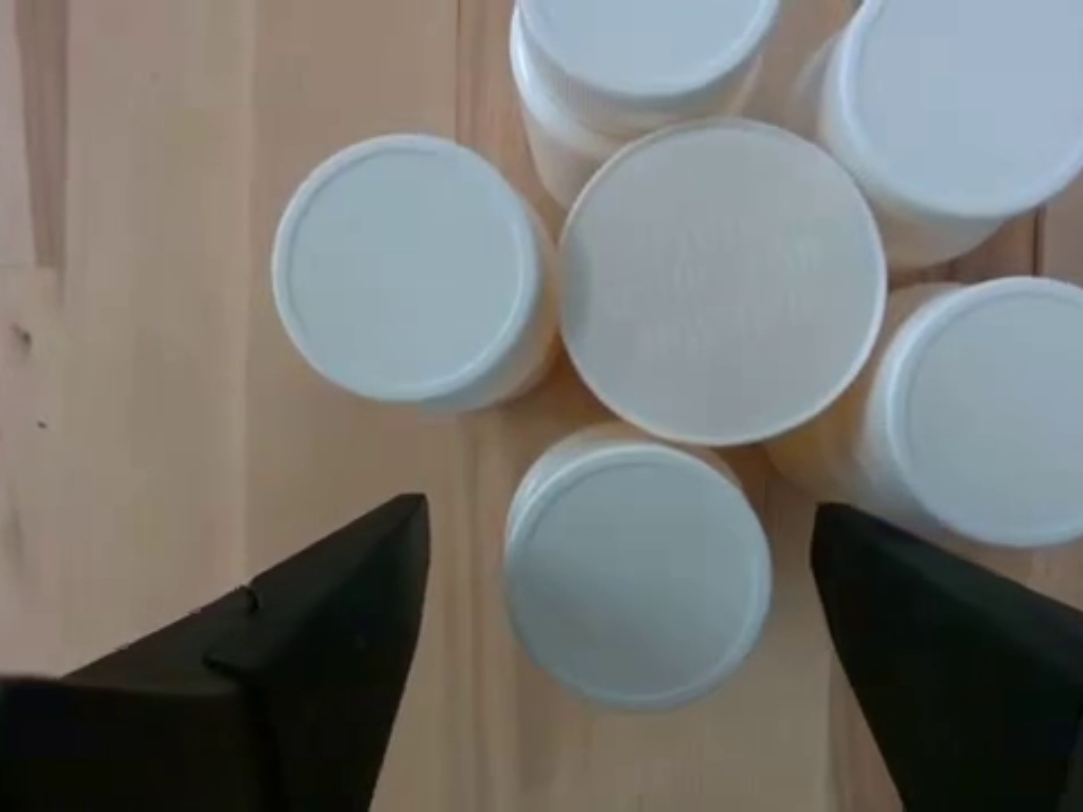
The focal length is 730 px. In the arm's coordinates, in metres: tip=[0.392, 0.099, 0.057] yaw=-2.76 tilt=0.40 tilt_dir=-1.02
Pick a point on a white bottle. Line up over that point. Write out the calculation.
White bottle: at (955, 98)
Spot straight below the gripper: (634, 539)
Error right in the image ~ 0.041 m
Error up in the image ~ 0.058 m
Image right, in the arm's axes = (cos(yaw), sin(yaw)) = (cos(-2.76), sin(-2.76)) = (-0.928, -0.372)
Image up, in the arm's axes = (-sin(yaw), cos(yaw)) = (0.372, -0.928)
Move = error right * image right + error up * image up = 0.041 * (-0.928, -0.372) + 0.058 * (0.372, -0.928) = (-0.016, -0.069) m
Goal = tip + move = (0.392, 0.099) + (-0.016, -0.069) = (0.376, 0.030) m
Length of the move = sqrt((-0.016)**2 + (-0.069)**2) = 0.071 m
Lined up before the move (within 0.02 m)? 0.071 >= 0.02, so no
